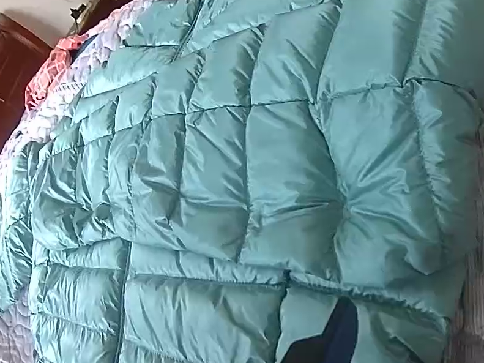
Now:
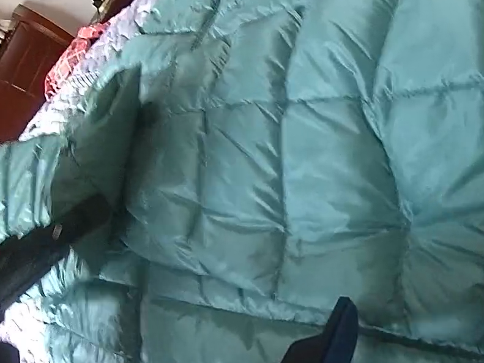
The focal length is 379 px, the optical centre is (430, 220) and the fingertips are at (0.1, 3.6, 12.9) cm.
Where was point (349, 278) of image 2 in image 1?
[295, 240]
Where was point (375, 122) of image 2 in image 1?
[318, 118]
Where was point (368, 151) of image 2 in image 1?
[313, 142]
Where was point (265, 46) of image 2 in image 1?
[233, 59]
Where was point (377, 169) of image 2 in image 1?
[320, 156]
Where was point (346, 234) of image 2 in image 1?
[295, 207]
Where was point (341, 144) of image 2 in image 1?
[292, 136]
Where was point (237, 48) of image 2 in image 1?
[210, 60]
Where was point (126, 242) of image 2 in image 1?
[112, 228]
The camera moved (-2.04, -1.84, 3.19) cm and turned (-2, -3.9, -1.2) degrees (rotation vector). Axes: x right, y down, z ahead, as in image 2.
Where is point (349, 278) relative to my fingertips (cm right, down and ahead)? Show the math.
Match in image 1: (295, 240)
Lens distortion: small
Without the rotation = (295, 240) rotated by (2, 3.9, 1.2) degrees = (323, 224)
Shift in y = 224 - 278 = -54 px
Pixels from centre = 224 - 220 = 4 px
Depth = (focal length · move down - pixels from centre · move ahead) / shift = (379 · (-1.84) - 4 · 3.19) / (-54) = (-697.36 - 12.76) / (-54) = -710.12 / (-54) = 13.2 cm
Right of the camera = (x - centre x) · depth / focal length = (349 - 430) · 13.2 / 379 = -2.8 cm
Down from the camera = (y - centre y) · depth / focal length = (278 - 220) · 13.2 / 379 = 2.0 cm
Offset = (right, down, depth) - fingertips = (-2.8, 2.0, 13.2) - (0.1, 3.6, 12.9) = (-2.9, -1.6, 0.3) cm
If I closed now, would that point be between the fingertips? maybe
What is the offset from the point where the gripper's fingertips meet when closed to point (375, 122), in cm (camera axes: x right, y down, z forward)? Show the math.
Match in image 1: (318, 118)
Lens distortion: too large to triangulate
Estimated depth ≈ 14.2 cm
Right of the camera = (x - centre x) · depth / focal length = (375 - 430) · 14.2 / 379 = -2.1 cm
Down from the camera = (y - centre y) · depth / focal length = (122 - 220) · 14.2 / 379 = -3.7 cm
Offset = (right, down, depth) - fingertips = (-2.1, -3.7, 14.2) - (0.1, 3.6, 12.9) = (-2.2, -7.3, 1.3) cm
If I closed now, would that point be between the fingertips? no
